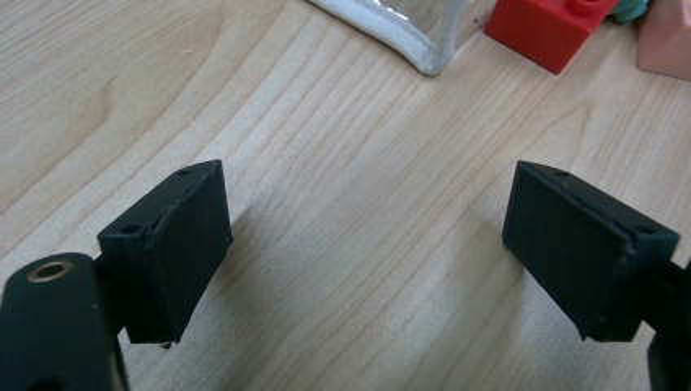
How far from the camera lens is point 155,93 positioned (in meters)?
0.120

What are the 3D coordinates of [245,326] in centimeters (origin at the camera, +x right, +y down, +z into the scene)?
(-2.6, 3.4, 9.2)

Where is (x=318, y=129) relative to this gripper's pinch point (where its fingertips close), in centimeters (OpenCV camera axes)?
(-1.4, -1.7, 0.8)

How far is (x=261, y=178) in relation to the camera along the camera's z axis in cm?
10.9

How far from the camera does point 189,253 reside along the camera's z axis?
7.2cm

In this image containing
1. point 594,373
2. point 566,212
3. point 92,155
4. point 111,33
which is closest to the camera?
point 566,212

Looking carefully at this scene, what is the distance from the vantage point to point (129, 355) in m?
0.088

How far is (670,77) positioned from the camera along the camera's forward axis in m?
0.128

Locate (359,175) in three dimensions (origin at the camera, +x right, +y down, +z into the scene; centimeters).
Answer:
(0.4, -0.6, 11.0)

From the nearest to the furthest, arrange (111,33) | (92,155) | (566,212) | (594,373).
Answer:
(566,212) → (594,373) → (92,155) → (111,33)

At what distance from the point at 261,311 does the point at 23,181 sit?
0.276 ft

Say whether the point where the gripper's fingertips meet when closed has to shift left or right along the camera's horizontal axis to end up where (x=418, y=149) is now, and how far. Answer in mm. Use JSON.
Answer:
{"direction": "right", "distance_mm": 18}

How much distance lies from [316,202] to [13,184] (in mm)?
92

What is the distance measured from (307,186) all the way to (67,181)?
0.073 metres

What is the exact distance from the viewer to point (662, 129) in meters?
0.118

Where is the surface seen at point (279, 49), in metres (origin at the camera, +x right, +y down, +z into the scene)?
(-0.024, -0.053, 0.129)

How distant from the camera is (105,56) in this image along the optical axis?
0.414 feet

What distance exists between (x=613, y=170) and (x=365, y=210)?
0.265ft

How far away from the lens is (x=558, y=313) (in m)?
0.095

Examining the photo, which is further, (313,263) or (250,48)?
(250,48)

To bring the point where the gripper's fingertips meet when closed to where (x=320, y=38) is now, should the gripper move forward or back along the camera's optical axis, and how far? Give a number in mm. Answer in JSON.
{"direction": "forward", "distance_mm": 23}

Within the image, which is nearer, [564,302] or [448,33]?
[564,302]

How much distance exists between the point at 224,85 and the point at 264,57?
18 millimetres

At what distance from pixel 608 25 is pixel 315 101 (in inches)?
4.68

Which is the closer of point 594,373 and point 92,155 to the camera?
point 594,373

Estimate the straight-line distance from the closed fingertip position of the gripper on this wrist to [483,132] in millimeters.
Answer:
45

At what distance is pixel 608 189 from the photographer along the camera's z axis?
0.358ft
